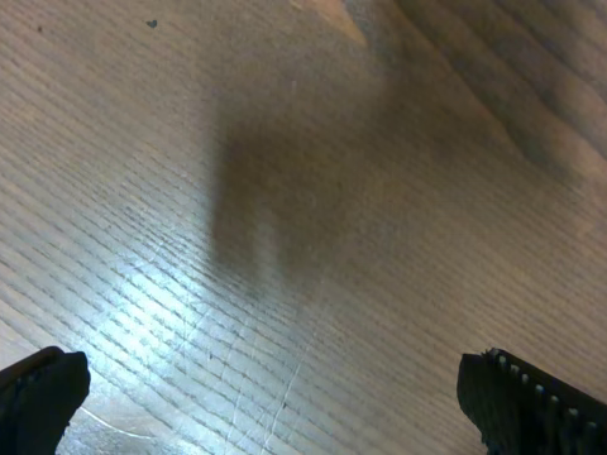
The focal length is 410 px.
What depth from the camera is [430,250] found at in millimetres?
175

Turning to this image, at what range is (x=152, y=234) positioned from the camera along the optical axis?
0.166 m

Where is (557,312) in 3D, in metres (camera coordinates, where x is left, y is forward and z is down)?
(-0.108, 0.182, 0.037)

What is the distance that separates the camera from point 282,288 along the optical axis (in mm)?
173

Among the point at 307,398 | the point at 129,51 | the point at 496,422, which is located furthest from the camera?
the point at 307,398

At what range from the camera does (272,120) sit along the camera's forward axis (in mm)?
165

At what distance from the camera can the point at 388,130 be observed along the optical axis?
168 mm

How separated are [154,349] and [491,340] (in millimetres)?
145

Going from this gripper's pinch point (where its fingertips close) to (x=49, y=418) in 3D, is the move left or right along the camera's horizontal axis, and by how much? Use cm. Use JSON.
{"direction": "left", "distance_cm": 4.6}

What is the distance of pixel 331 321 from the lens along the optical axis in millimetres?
176

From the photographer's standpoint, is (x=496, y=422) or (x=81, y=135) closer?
(x=496, y=422)

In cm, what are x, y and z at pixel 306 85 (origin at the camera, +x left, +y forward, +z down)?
(-0.1, 16.4, -5.7)

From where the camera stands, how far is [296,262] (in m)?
0.172

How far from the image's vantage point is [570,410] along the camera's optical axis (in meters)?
0.070

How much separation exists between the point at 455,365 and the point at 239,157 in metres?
0.128

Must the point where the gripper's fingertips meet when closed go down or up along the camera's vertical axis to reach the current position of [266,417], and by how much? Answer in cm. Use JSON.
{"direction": "down", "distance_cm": 5.0}

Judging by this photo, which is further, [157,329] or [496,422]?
[157,329]

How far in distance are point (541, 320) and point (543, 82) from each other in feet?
0.324

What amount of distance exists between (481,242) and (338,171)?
6.7 centimetres

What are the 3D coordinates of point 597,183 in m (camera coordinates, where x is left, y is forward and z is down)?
(-0.121, 0.177, -0.018)

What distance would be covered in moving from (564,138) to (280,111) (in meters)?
0.117

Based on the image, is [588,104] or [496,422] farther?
[588,104]

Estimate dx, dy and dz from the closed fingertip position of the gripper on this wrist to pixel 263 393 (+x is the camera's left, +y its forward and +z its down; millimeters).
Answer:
(10, 82, 38)

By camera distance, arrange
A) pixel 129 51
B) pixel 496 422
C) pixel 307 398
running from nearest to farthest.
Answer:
pixel 496 422
pixel 129 51
pixel 307 398

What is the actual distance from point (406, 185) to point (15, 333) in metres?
0.177

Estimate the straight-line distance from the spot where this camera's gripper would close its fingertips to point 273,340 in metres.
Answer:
0.081

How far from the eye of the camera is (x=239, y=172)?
0.166 m
